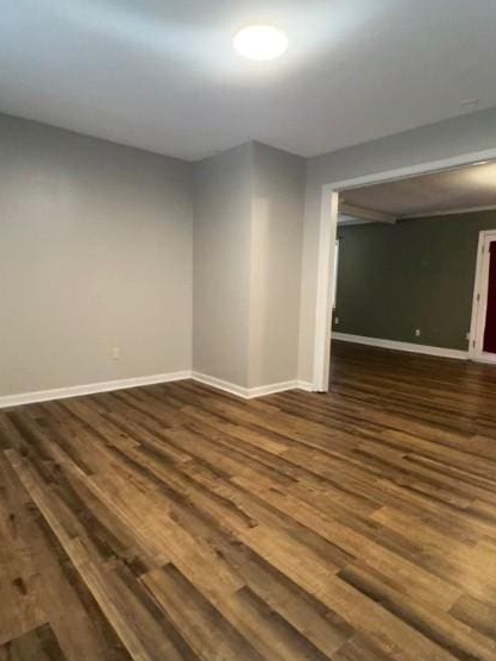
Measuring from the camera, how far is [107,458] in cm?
266

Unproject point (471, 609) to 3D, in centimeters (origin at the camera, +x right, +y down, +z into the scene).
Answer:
(85, 106, 148)

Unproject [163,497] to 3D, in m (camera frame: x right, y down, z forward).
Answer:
(-0.47, 0.93, 2.19)

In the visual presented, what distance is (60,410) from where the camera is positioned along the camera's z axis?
357 centimetres

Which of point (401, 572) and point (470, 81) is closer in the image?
point (401, 572)

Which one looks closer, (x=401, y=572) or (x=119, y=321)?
(x=401, y=572)

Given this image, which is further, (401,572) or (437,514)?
(437,514)

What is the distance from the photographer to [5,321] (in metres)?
3.57

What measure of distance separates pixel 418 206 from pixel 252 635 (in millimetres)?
6611

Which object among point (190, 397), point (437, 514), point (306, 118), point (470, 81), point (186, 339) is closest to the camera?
point (437, 514)

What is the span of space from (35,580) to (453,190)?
610cm

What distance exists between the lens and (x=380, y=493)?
230cm

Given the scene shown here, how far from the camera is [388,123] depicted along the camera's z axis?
11.1 feet

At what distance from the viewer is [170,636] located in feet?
4.37

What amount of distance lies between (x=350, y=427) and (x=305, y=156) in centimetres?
286

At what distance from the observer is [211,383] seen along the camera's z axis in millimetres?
4579

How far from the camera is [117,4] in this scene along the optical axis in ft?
6.70

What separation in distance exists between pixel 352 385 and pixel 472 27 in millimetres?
3505

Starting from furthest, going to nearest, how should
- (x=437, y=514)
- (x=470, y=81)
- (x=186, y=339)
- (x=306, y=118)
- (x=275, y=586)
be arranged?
(x=186, y=339) → (x=306, y=118) → (x=470, y=81) → (x=437, y=514) → (x=275, y=586)

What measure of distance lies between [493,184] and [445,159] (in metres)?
2.42

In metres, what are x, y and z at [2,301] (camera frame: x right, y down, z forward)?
(-2.18, -0.26, 3.54)

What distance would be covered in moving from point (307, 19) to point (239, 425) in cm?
276

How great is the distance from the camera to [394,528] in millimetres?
1974
